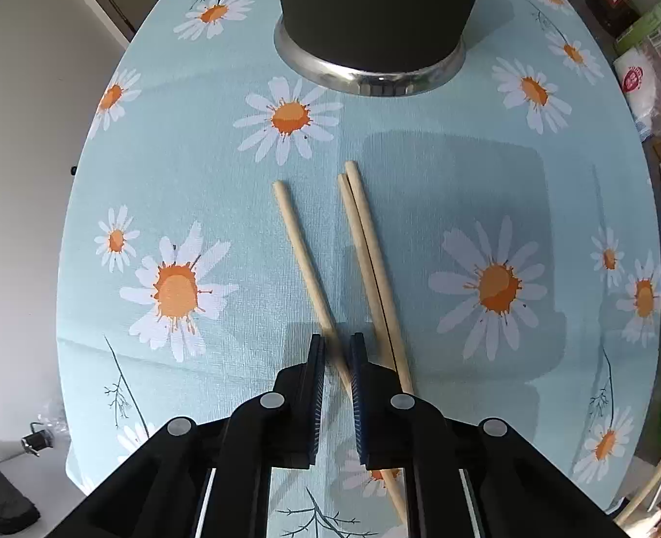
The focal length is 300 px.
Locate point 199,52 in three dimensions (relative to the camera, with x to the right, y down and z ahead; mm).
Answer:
(-88, -143, 148)

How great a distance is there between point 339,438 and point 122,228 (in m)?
0.158

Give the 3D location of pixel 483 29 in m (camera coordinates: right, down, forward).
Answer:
(0.106, -0.168, 0.140)

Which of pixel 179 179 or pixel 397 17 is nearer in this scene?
pixel 397 17

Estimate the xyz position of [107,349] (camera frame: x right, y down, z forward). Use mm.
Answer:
(-128, 46, 133)

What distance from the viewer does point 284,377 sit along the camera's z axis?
0.316ft

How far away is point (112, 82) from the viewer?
0.496 feet

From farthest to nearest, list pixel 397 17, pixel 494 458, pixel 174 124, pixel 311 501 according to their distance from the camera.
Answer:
pixel 174 124 > pixel 311 501 > pixel 397 17 > pixel 494 458

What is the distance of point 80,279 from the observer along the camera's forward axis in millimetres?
138

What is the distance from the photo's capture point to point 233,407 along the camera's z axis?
127 millimetres

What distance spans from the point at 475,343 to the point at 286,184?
4.51 inches

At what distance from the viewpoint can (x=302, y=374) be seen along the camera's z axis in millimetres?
96

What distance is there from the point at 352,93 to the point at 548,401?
0.196 meters

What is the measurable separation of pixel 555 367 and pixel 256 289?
0.159 meters

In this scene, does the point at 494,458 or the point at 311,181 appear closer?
the point at 494,458

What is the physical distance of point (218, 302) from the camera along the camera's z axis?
0.132m

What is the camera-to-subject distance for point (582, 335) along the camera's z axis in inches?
4.77

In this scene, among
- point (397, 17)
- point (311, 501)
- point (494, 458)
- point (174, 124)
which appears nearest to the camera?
point (494, 458)

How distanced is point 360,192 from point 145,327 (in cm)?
12.7

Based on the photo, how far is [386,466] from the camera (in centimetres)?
6.5

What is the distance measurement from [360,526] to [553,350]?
0.139m

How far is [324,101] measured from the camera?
139 millimetres

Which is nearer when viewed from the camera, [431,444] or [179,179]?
[431,444]
